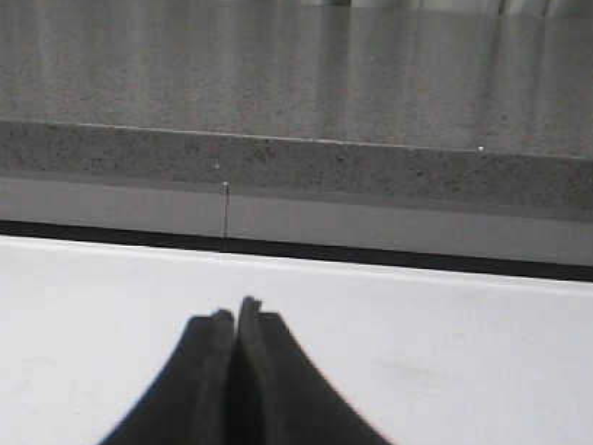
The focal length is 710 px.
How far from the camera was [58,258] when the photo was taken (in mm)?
520

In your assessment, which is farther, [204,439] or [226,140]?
[226,140]

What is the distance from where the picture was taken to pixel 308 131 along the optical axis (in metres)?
0.52

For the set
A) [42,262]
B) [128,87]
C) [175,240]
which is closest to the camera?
[42,262]

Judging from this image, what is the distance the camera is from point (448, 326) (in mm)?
481

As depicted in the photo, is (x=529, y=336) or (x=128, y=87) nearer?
(x=529, y=336)

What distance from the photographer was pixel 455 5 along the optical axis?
1.09m

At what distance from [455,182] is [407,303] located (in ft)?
0.30

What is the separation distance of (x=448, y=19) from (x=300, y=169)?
575mm

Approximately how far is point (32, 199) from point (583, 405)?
40.0cm

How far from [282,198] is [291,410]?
44.5 cm

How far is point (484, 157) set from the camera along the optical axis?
1.652ft

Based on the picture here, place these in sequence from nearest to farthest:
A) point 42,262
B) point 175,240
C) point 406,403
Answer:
point 406,403 → point 42,262 → point 175,240

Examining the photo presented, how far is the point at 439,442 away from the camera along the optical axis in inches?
15.07

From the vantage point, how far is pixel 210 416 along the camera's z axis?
8.8 cm

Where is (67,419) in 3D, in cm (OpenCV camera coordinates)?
(-12.0, 10.3, 37.1)

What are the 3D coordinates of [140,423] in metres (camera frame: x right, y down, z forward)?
(-0.019, 0.024, 0.084)

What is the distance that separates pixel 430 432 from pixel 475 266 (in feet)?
0.65

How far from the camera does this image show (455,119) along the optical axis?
566mm

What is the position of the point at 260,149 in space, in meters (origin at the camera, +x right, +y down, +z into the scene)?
(-0.025, -0.052, 0.506)

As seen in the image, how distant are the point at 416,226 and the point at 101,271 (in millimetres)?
235

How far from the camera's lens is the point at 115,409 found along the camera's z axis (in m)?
0.38

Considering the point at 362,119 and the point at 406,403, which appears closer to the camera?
the point at 406,403
